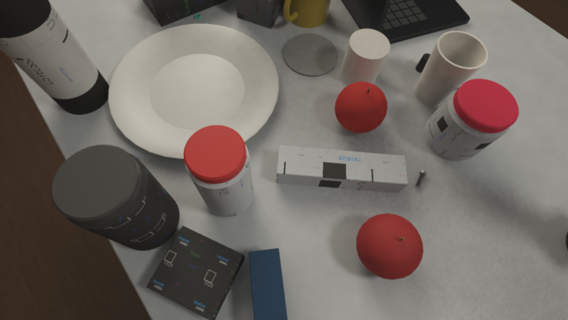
Question: Which sits in front relative to the camera, the cup at <446, 72> or the jar at <115, 197>?
Answer: jar

Question: Looking at this photo, what's the depth of the coaster at <310, 54>? Give it in centimetres. Just the number.
Answer: 54.3

Question: How far does the camera sit from the cylinder at <364, 56>? Give it in centimetres. Just the number.
Answer: 46.0

Question: What is the depth value of point <99, 251>? Give it in centimetres. Just the number.
Answer: 115.0

Question: Is point <210, 275> in front of point <459, 8>, as seen from the camera? (Y/N)
Answer: Y.

Question: How far is point <253, 6> from me, looking through this camera? Give it in centimetres. Just the number.
Answer: 53.9

